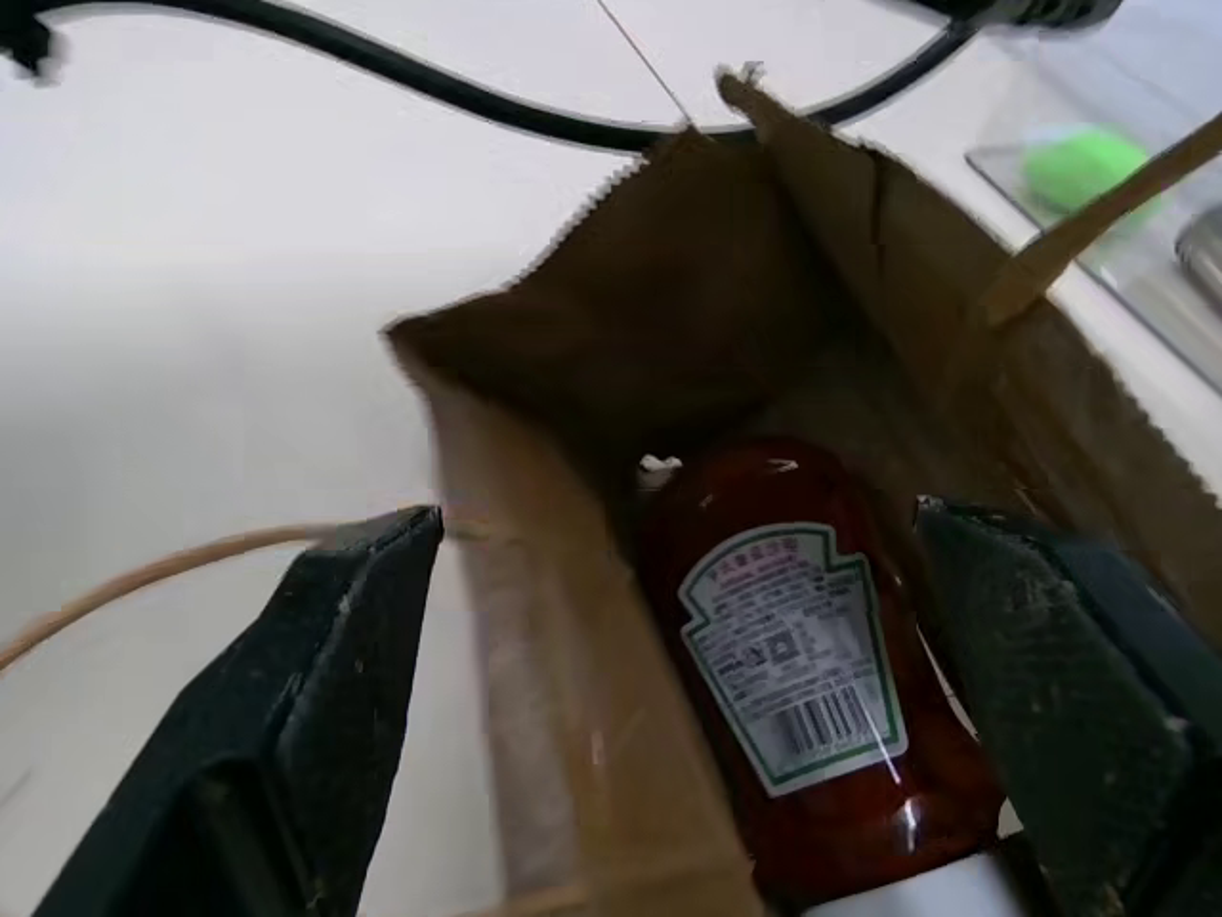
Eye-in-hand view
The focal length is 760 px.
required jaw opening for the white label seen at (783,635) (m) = 0.04
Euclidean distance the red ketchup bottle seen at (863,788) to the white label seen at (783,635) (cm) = 3
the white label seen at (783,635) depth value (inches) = 7
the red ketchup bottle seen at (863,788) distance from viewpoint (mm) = 153
